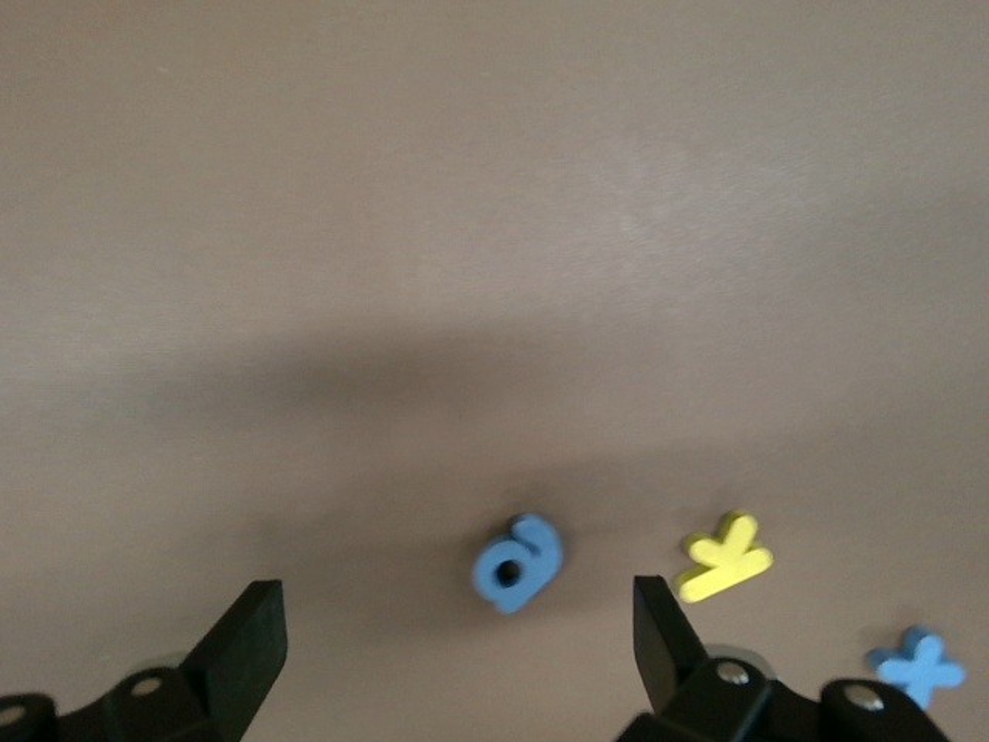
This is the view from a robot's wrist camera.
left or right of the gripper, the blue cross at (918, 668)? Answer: The blue cross at (918, 668) is positioned to the gripper's right.
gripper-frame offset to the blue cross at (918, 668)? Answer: The TCP reaches the blue cross at (918, 668) after a tool-frame translation of 0.164 m right, 0.053 m down and 0.044 m forward.
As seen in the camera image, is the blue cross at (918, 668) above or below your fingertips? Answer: In the camera image, the blue cross at (918, 668) is below the fingertips.
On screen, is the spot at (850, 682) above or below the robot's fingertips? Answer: The spot at (850, 682) appears below the robot's fingertips in the 2D image.
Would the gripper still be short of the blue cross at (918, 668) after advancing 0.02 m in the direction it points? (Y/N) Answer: Y
